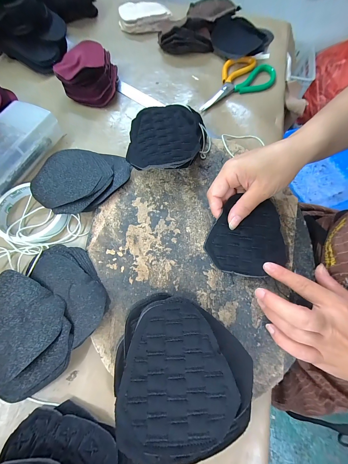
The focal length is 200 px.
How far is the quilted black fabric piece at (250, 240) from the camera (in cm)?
24.8
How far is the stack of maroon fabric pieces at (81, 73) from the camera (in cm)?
37.6
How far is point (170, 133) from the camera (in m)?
0.276
